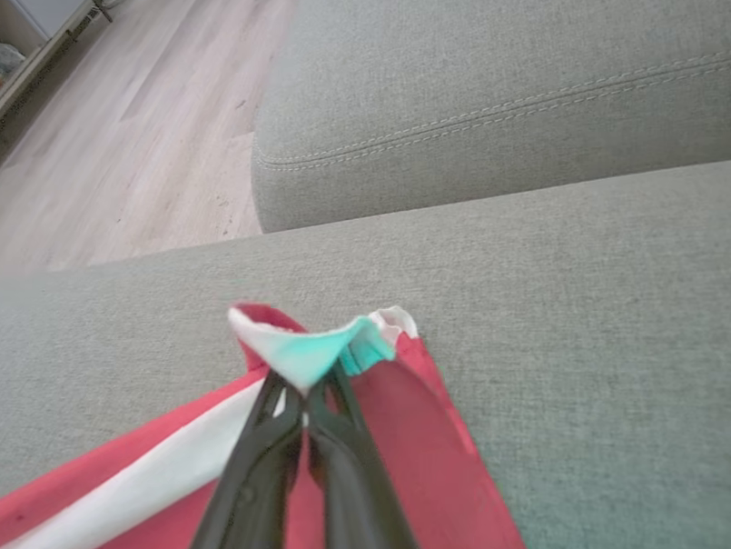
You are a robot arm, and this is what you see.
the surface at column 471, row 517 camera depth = 4.7 inches
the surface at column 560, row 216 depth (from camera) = 7.9 inches
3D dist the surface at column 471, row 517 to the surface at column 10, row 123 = 113.2 inches
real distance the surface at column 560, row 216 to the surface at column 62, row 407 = 10.6 inches
